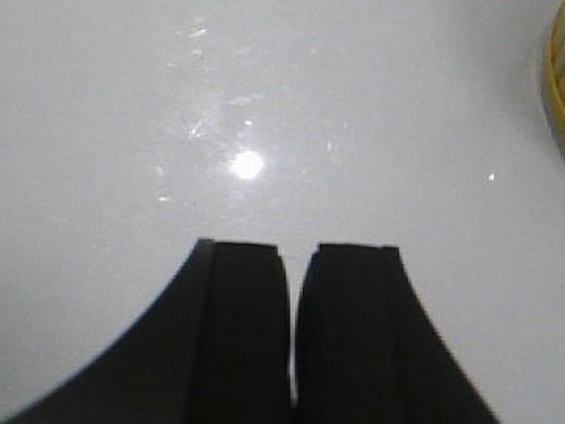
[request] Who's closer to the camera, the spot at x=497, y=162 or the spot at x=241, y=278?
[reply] the spot at x=241, y=278
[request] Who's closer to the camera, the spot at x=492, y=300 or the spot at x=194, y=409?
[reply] the spot at x=194, y=409
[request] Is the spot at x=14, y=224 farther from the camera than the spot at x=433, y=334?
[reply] yes
